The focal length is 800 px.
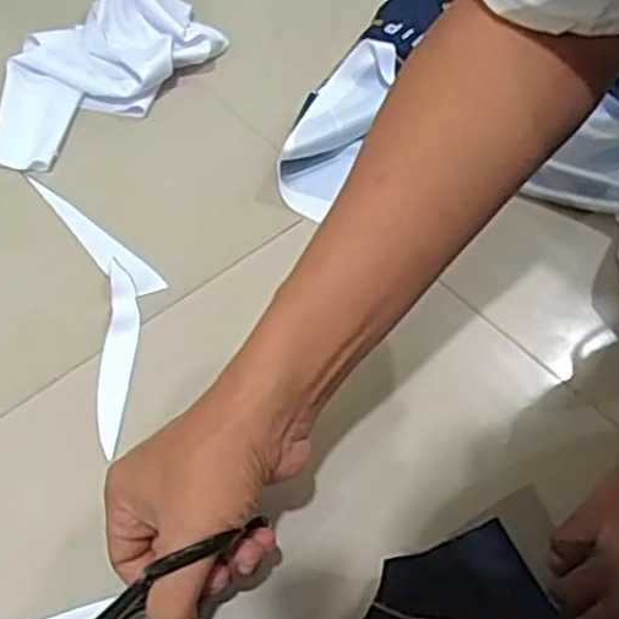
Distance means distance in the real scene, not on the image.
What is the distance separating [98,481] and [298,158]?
291mm

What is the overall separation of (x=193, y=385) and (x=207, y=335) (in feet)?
0.122

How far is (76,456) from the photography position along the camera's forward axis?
19.18 inches

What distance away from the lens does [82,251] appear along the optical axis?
1.876 ft

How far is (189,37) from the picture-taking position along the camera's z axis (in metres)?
0.663

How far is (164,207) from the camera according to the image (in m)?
0.599

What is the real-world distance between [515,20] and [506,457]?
0.263m

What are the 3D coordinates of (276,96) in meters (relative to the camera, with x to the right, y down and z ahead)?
(-0.078, -0.480, 1.772)

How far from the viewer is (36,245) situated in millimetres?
573

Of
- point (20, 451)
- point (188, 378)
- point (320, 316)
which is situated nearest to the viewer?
point (320, 316)

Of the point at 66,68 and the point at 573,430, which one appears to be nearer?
the point at 573,430

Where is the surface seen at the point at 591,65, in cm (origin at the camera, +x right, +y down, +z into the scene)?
(13.5, -12.1, 41.3)

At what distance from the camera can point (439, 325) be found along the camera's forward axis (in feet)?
1.852

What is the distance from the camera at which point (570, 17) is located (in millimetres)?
382

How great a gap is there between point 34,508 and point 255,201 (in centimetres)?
27.8

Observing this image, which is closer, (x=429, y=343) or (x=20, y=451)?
(x=20, y=451)

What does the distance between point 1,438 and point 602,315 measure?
40.9 cm

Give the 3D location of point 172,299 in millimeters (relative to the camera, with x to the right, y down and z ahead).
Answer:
(-97, -7, 553)

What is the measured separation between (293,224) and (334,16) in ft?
4.237

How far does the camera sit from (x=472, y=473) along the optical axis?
1.695 feet

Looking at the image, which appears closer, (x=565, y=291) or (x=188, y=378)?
(x=188, y=378)

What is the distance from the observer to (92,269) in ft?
1.847

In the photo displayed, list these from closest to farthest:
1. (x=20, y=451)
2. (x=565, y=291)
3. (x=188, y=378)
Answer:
(x=20, y=451) → (x=188, y=378) → (x=565, y=291)
